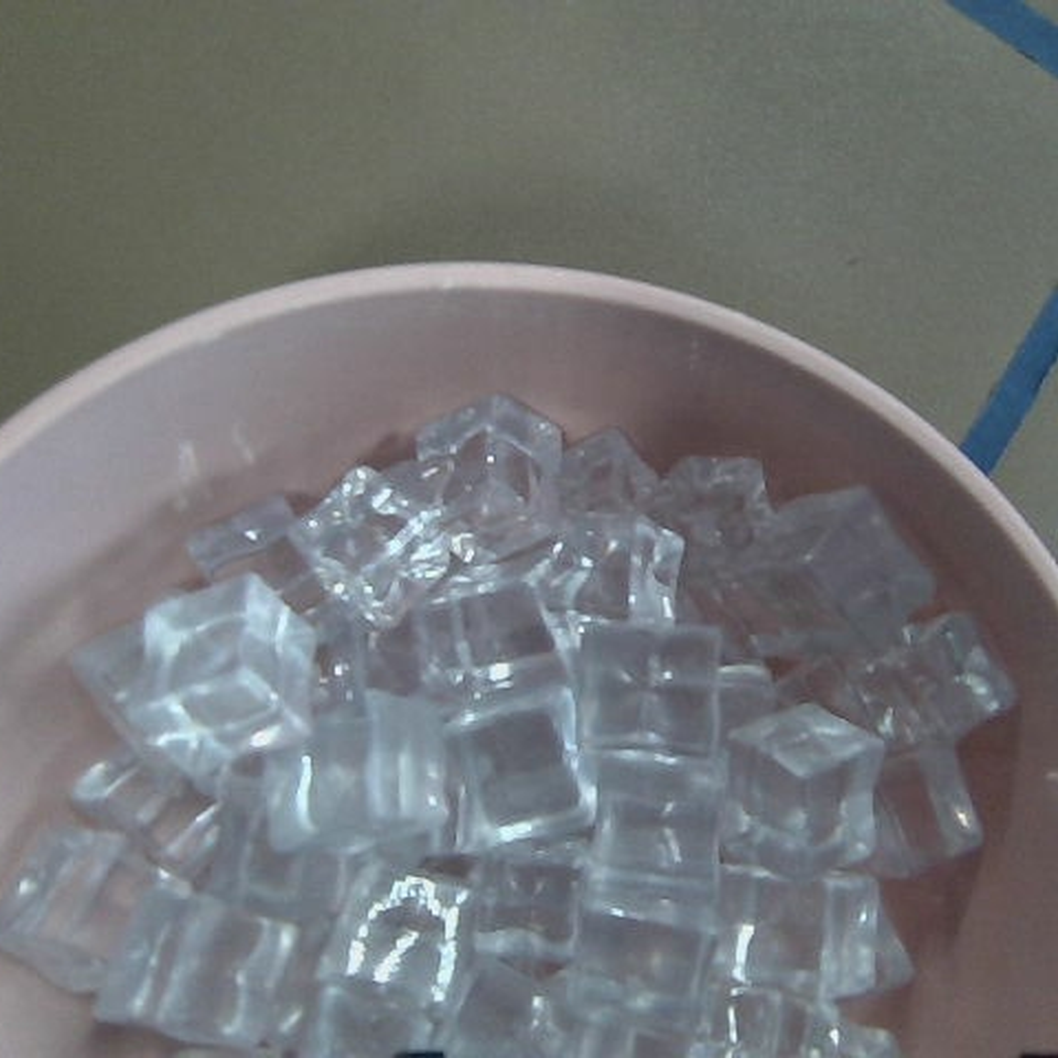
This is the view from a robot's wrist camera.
- Is the measured width of the ice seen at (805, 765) above 10 millimeters? Answer in JSON.
- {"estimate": true}
- In image coordinates, is the pink bowl seen at (263, 395) located right or left of the ice? Answer in JSON.
- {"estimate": "left"}
- To get the ice onto the pink bowl seen at (263, 395), is the required image direction down or up? Answer in JSON.
- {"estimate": "up"}
